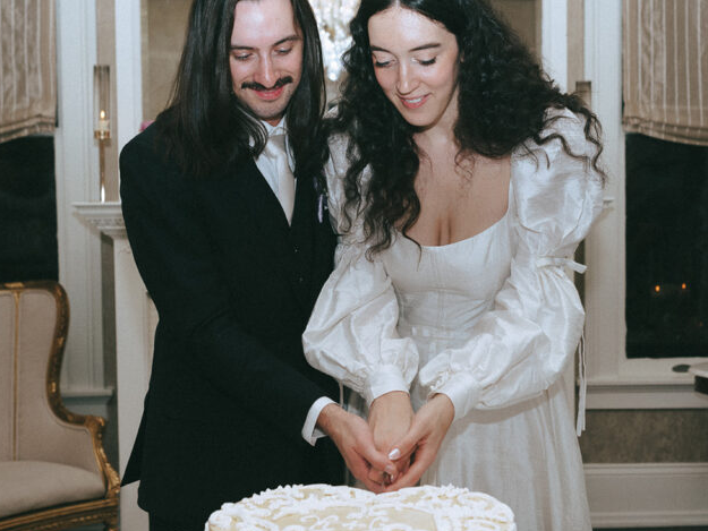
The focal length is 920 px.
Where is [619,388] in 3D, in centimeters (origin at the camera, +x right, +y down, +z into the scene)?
(115, 54, 393)

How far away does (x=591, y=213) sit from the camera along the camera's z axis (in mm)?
1547

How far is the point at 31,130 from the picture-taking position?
3765 mm

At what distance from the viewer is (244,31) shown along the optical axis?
1.51 meters

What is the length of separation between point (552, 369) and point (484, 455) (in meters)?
0.29

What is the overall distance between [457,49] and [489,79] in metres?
0.08

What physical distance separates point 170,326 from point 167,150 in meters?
0.30

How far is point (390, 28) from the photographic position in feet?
4.77

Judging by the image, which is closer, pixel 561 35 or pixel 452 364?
pixel 452 364

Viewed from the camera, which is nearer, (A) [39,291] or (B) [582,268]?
(B) [582,268]

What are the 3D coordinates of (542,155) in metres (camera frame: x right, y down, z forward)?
(0.32, -0.19, 1.55)

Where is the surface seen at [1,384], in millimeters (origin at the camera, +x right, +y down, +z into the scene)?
(-1298, 440, 3451)

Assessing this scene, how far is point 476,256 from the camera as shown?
5.31 feet

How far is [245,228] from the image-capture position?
60.7 inches

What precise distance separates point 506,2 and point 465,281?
1.97 metres

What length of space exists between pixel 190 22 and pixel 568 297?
77 centimetres

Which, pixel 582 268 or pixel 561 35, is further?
pixel 561 35

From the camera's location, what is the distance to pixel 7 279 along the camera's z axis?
3.95 m

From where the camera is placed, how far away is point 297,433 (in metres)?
1.44

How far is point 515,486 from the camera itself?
1.66m

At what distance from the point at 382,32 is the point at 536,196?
0.37m
